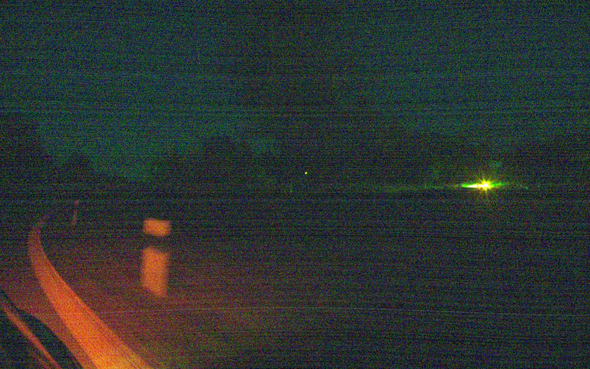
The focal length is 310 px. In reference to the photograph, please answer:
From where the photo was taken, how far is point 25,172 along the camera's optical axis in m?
39.5

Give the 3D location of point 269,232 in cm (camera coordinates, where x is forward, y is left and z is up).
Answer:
(1311, 91, -203)

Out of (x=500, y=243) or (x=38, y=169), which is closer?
(x=500, y=243)

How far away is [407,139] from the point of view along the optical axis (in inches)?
544

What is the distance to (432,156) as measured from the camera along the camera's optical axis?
7119 centimetres

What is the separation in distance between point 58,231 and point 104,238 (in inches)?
104

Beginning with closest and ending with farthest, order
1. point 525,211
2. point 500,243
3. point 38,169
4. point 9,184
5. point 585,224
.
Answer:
point 500,243 → point 585,224 → point 525,211 → point 38,169 → point 9,184

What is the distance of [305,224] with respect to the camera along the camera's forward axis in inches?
535

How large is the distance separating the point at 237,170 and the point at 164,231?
151 inches

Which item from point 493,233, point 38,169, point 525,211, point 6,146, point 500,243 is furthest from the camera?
point 38,169

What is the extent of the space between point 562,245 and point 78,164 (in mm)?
65902

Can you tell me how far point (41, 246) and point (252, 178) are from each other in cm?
736

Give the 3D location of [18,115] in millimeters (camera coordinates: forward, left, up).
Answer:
(40787, 36161, 8814)

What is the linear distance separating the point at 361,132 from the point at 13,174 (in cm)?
4627

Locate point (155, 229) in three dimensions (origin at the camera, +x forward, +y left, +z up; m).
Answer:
(13.37, 5.90, -1.94)

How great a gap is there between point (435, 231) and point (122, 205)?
89.9 feet

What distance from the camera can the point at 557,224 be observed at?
1474 centimetres

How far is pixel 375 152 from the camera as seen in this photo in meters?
13.5

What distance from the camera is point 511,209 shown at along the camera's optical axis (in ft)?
79.8

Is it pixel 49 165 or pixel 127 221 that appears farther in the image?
pixel 49 165

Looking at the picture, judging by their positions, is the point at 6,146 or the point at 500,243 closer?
the point at 500,243

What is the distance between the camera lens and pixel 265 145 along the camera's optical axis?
16.8 metres

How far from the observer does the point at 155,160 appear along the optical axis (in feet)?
149
